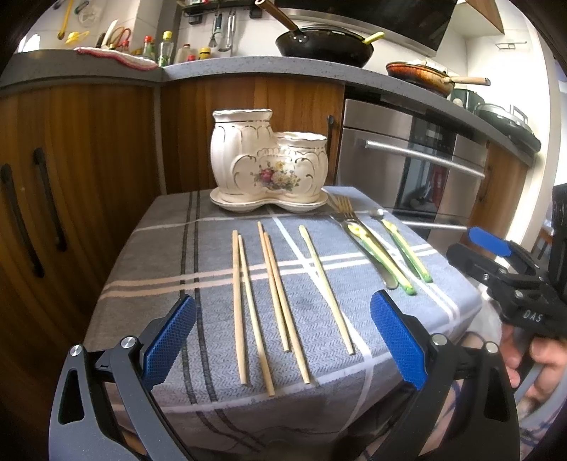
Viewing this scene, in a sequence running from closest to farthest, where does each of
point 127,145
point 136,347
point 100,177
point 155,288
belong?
1. point 136,347
2. point 155,288
3. point 100,177
4. point 127,145

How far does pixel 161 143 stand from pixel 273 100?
308mm

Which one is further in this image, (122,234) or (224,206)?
(122,234)

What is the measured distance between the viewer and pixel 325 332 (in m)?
0.16

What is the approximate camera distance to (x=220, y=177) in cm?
29.0

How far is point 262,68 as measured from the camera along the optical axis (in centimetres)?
37.6

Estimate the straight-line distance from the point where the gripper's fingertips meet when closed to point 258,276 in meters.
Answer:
0.08

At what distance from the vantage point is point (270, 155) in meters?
0.28

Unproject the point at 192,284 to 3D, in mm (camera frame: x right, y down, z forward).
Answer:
(-87, 48, 191)

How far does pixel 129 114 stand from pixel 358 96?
545 millimetres

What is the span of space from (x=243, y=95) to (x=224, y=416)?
55.6 centimetres

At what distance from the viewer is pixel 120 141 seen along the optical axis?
0.31 metres

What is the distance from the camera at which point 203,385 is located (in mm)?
111

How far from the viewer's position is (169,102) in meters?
0.42

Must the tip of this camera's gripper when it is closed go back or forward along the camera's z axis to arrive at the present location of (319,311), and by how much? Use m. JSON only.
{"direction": "forward", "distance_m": 0.046}

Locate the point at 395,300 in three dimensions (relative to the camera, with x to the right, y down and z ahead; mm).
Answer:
(109, 64, 187)

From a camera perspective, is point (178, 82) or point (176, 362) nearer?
point (176, 362)

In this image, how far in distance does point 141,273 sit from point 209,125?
41.0 cm

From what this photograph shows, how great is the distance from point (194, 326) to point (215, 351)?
30mm

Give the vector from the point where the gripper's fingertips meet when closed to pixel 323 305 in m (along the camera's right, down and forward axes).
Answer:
(0.034, 0.027, 0.051)

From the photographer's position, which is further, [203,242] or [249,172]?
[249,172]

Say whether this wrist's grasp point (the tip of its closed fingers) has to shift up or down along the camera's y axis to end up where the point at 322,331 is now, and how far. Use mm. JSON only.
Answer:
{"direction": "down", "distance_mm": 42}

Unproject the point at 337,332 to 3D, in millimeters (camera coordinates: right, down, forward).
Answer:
(42, 78, 157)

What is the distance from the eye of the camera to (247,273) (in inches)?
8.39

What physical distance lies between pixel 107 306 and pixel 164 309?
0.07 metres

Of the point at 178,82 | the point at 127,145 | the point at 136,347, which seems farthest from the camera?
the point at 178,82

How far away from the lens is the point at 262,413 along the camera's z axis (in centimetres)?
11.4
